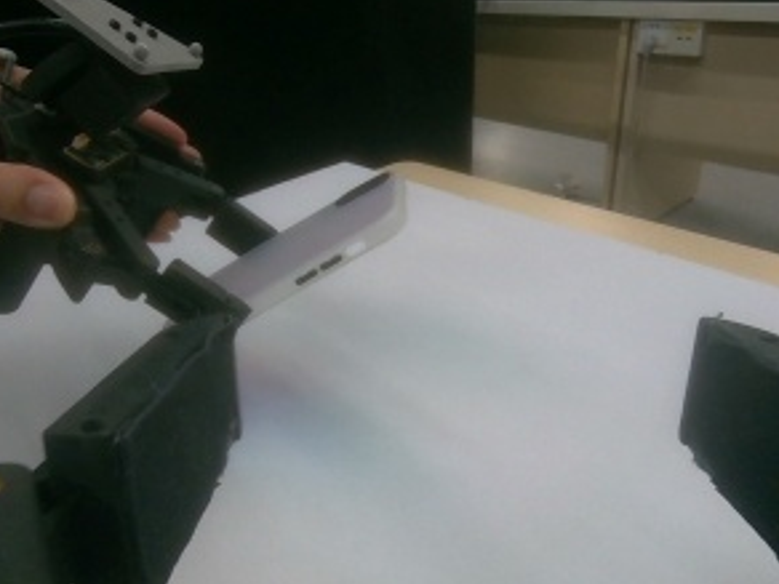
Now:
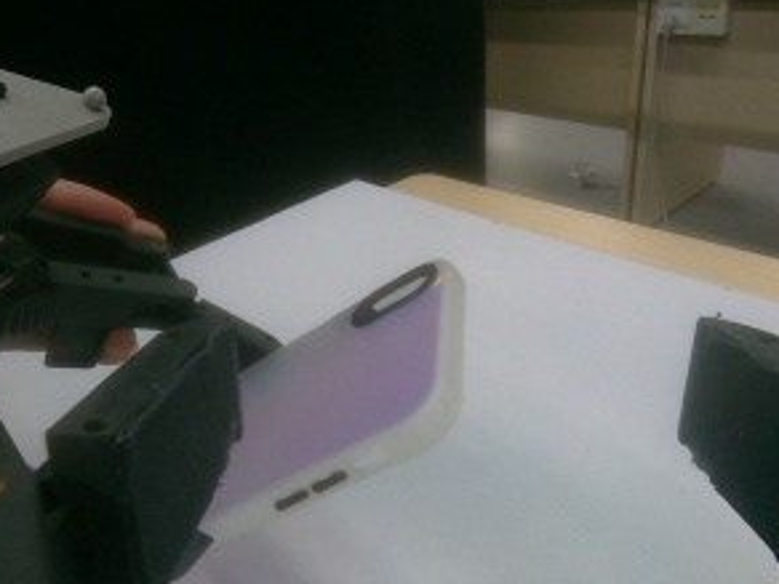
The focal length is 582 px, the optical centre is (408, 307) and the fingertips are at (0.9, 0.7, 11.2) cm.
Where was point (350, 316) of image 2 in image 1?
[335, 202]
